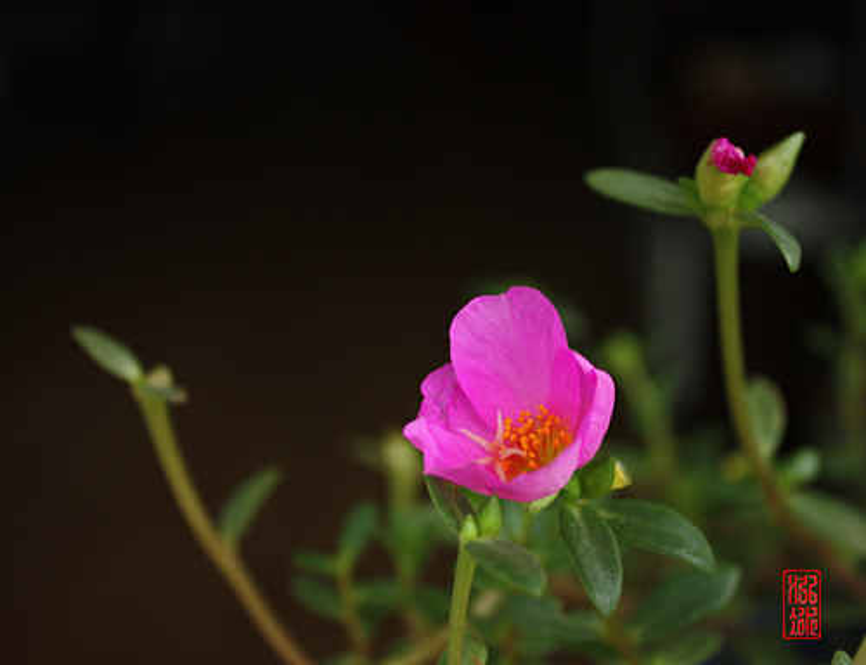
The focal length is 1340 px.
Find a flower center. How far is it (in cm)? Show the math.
Pixel: (523, 442)
Opposite edges: (475, 461), (563, 428)
Span in the image = √((563 - 475)² + (461 - 428)²) = 94 px
True span ≈ 1.3 cm
Depth = focal length × true span / span in the image = 1340 × 1.3 / 94 = 18.5 cm
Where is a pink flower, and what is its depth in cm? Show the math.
Pixel: (511, 400)
Opposite edges: (494, 492), (530, 290)
Span in the image = √((530 - 494)² + (492 - 290)²) = 205 px
True span ≈ 2.7 cm
Depth = focal length × true span / span in the image = 1340 × 2.7 / 205 = 17.6 cm
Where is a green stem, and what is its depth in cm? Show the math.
Pixel: (736, 359)
Opposite edges: (716, 227), (778, 518)
Span in the image = √((778 - 716)² + (518 - 227)²) = 298 px
True span ≈ 4.5 cm
Depth = focal length × true span / span in the image = 1340 × 4.5 / 298 = 20.2 cm
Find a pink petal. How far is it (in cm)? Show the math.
Pixel: (506, 350)
Opposite edges: (491, 428), (522, 286)
Span in the image = √((522 - 491)² + (428 - 286)²) = 145 px
True span ≈ 1.9 cm
Depth = focal length × true span / span in the image = 1340 × 1.9 / 145 = 17.6 cm
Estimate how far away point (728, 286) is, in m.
0.20
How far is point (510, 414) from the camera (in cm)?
18.5
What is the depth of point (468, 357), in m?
0.18
